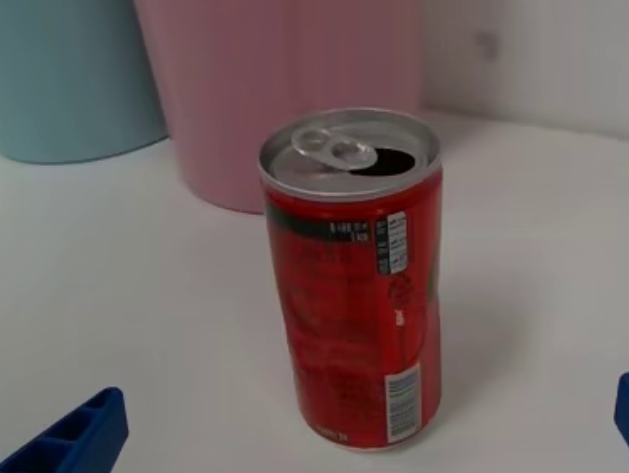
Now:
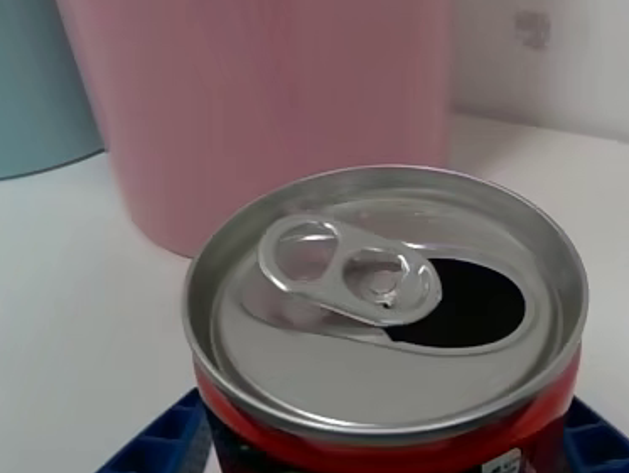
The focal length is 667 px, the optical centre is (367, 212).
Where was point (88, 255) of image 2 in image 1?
[159, 208]
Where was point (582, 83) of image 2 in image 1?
[523, 84]
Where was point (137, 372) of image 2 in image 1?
[203, 273]
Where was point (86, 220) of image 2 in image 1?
[155, 186]
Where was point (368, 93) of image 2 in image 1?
[358, 87]
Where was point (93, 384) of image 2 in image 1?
[174, 280]
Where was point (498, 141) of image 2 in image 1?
[460, 129]
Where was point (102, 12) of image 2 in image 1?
[180, 33]
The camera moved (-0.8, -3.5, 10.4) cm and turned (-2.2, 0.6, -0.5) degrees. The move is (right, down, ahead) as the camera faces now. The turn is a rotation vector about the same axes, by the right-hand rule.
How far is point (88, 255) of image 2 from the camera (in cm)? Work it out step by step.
In image 1: (159, 208)
Lens distortion: small
Corrected for the turn = (159, 208) rotated by (2.2, -0.6, 0.5) degrees = (151, 180)
Disparity in y = 180 - 255 = -75 px
Pixels from centre = 180 - 212 = -32 px
Depth = (focal length × move down - pixels from centre × move ahead) / disparity = (667 × (-3.5) - (-32) × 10.4) / (-75) = (-2334.5 - (-332.8)) / (-75) = -2001.7 / (-75) = 26.7 cm
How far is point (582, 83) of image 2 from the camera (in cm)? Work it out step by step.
In image 1: (523, 84)
Lens distortion: small
Corrected for the turn = (523, 84) rotated by (2.2, -0.6, 0.5) degrees = (518, 59)
Disparity in x = 518 - 582 = -64 px
Pixels from centre = 518 - 367 = 151 px
Depth = (focal length × move right - pixels from centre × move ahead) / disparity = (667 × (-0.8) - 151 × 10.4) / (-64) = (-533.6 - 1570.4) / (-64) = -2104 / (-64) = 32.9 cm
